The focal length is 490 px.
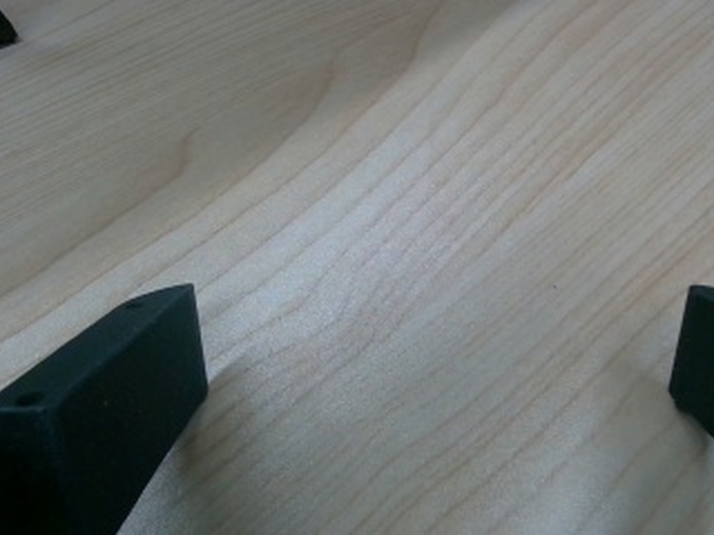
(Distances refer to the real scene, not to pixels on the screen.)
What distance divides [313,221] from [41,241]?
0.07 metres

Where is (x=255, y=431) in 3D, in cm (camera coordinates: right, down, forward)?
(-1.9, 3.2, 9.6)

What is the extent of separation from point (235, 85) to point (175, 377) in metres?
0.12

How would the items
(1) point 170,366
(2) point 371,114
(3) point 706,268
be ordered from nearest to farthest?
(1) point 170,366 < (3) point 706,268 < (2) point 371,114

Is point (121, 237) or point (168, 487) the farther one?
point (121, 237)

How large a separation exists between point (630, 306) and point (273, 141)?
0.11 meters

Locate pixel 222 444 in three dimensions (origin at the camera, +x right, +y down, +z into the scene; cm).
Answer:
(-2.5, 3.4, 9.4)

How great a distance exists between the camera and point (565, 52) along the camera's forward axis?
17.5cm

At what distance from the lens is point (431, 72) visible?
17.2 centimetres

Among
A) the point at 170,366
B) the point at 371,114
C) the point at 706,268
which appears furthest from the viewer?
the point at 371,114

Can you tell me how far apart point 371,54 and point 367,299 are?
0.10m

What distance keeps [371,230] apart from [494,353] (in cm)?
4.7

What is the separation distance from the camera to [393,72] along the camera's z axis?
0.564 feet

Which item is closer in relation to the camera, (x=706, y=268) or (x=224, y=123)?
(x=706, y=268)

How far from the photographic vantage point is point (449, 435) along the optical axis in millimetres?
107

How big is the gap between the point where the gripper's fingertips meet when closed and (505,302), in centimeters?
2.2

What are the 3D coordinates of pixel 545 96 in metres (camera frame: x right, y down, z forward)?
(0.066, -0.059, 0.163)

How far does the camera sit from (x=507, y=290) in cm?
12.4

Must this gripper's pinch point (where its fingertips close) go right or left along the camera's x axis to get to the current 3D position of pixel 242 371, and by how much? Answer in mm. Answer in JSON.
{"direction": "left", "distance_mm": 42}

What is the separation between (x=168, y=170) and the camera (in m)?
0.15

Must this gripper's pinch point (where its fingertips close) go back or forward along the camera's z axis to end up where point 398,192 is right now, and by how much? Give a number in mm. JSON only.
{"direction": "forward", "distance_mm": 31}

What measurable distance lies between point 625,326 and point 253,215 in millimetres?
102

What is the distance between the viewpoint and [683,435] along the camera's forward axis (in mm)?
88

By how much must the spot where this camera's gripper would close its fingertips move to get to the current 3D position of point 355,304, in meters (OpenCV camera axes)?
(-0.019, 0.002, 0.012)

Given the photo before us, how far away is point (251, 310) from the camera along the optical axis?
0.357ft

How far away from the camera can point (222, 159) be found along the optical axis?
0.15m

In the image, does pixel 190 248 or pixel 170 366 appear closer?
pixel 170 366
